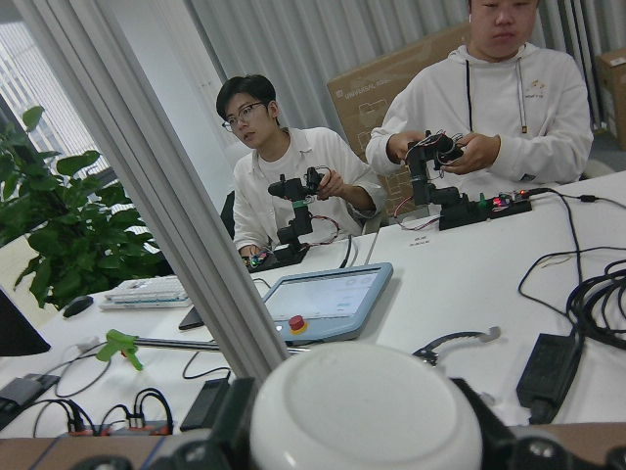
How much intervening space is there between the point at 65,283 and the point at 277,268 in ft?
6.889

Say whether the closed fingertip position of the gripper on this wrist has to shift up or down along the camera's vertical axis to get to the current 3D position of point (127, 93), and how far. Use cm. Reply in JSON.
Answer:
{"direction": "up", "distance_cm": 17.2}

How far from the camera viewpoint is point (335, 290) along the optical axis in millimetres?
932

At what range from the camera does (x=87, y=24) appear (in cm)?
34.9

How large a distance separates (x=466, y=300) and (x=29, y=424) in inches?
37.00

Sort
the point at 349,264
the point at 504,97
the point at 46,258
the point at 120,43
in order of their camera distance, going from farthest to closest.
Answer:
the point at 46,258 → the point at 504,97 → the point at 349,264 → the point at 120,43

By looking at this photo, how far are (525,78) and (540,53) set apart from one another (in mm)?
94

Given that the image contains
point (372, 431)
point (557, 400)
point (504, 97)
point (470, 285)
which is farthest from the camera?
point (504, 97)

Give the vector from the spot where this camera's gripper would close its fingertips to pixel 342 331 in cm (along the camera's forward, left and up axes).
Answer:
(63.1, -3.7, -11.0)

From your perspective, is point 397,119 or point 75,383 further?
point 397,119

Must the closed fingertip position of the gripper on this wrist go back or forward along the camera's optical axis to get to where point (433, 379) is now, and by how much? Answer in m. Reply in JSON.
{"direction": "back", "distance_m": 0.033}

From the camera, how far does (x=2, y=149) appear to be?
8.751ft

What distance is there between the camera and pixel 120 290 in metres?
1.470

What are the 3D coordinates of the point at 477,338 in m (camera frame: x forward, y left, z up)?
(0.694, -0.248, -0.157)

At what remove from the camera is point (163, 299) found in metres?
1.270

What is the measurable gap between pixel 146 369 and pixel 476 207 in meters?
0.824

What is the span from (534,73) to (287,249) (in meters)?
0.841

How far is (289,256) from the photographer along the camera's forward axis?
1.209 m

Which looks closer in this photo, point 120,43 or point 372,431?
point 372,431

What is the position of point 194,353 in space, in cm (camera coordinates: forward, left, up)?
(98.5, 26.1, -25.7)

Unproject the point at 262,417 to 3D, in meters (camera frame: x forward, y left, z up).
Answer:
(0.116, 0.013, -0.046)

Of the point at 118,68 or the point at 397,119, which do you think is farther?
the point at 397,119

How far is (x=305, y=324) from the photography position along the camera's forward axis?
33.27 inches

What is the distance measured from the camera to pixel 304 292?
979 millimetres

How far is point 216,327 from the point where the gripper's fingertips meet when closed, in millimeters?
331

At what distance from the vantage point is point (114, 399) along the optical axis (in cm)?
94.7

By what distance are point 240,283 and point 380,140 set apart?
1.100 m
